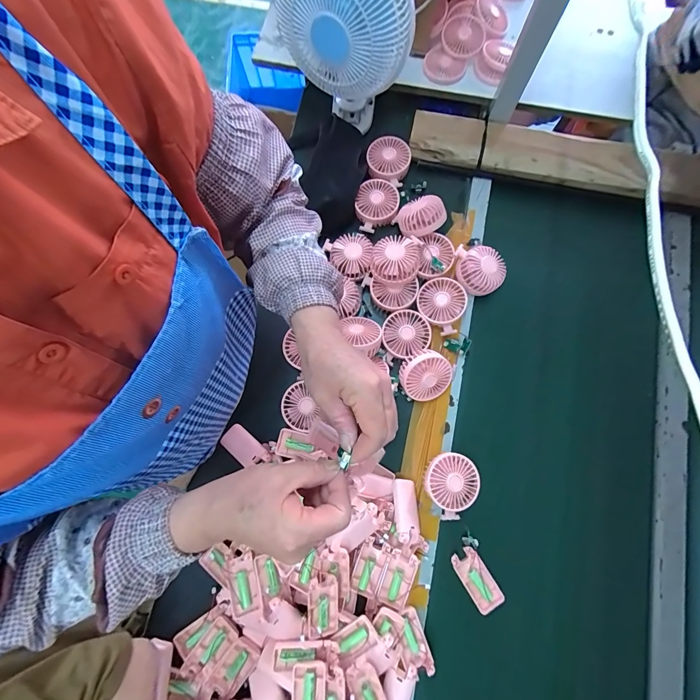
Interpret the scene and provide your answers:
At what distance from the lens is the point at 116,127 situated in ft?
0.577

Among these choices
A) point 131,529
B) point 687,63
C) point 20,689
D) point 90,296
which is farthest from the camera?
point 687,63

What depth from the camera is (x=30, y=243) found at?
16.3 centimetres

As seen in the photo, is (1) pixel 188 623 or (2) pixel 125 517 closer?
(2) pixel 125 517

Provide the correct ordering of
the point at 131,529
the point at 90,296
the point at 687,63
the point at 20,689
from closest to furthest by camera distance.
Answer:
1. the point at 90,296
2. the point at 131,529
3. the point at 20,689
4. the point at 687,63

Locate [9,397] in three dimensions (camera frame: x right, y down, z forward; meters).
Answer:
(-0.183, 0.025, 0.183)

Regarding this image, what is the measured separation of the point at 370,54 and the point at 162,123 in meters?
0.478

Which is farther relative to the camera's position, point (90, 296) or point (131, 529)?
point (131, 529)

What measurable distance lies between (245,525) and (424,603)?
46.6cm

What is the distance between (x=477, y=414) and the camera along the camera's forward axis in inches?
29.78

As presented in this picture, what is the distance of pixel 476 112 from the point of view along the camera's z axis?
2.431ft

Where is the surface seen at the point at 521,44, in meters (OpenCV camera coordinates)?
(0.397, -0.706, 0.788)

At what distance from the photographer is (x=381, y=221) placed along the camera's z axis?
696 mm

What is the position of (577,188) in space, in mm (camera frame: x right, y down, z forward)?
(472, -334, 707)

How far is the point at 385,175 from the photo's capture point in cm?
69.4

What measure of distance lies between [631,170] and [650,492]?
0.612 m

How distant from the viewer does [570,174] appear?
694 millimetres

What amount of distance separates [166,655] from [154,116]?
2.389 feet

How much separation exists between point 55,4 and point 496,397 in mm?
778

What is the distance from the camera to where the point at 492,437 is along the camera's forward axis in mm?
739

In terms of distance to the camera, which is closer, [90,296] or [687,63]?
[90,296]

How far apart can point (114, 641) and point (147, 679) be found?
2.73 inches

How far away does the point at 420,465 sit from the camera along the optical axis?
0.607 m
